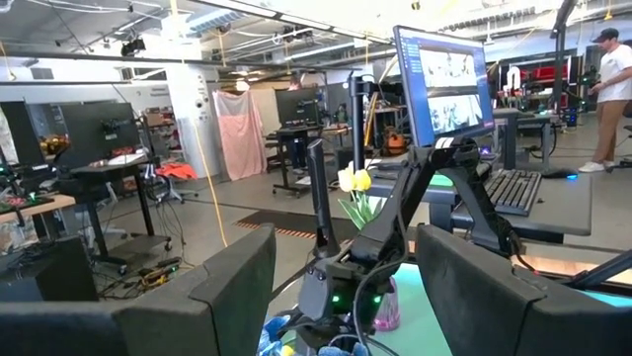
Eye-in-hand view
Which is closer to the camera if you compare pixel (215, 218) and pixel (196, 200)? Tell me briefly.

It's pixel (215, 218).

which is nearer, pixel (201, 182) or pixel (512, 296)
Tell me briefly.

It's pixel (512, 296).

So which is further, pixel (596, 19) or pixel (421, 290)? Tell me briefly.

It would be pixel (596, 19).

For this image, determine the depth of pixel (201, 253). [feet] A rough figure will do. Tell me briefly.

Around 11 feet.

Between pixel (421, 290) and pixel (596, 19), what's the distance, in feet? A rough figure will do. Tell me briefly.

Best guess: 20 feet.

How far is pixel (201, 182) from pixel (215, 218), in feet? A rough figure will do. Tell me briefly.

Approximately 7 feet.

